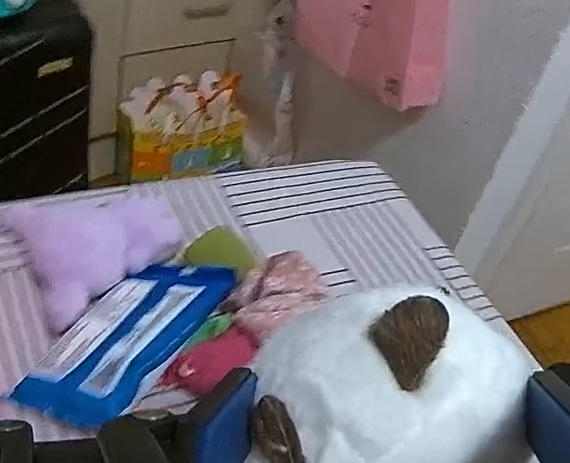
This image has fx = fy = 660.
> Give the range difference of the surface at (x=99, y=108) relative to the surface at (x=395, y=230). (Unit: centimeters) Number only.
77.1
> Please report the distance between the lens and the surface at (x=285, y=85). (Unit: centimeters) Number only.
130.2
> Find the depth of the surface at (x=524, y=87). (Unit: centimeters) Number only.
86.3
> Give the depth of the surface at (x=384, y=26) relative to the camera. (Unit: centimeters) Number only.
98.0
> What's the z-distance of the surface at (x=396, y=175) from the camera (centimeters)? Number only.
114.7
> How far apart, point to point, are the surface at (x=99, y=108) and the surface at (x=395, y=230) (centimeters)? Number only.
93.4
